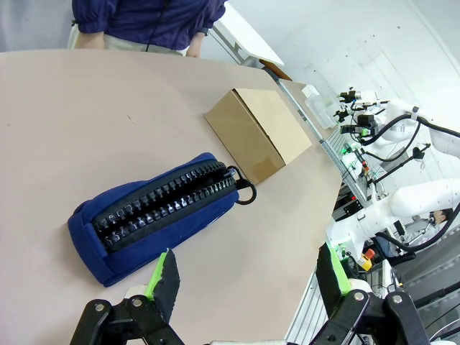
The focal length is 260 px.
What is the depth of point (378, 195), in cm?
202.2
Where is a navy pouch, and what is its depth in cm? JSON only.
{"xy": [122, 229], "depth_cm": 20.3}
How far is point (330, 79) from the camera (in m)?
3.013
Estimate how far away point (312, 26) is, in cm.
285.5
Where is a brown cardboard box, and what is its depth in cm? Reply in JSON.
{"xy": [256, 126], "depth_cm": 47.7}
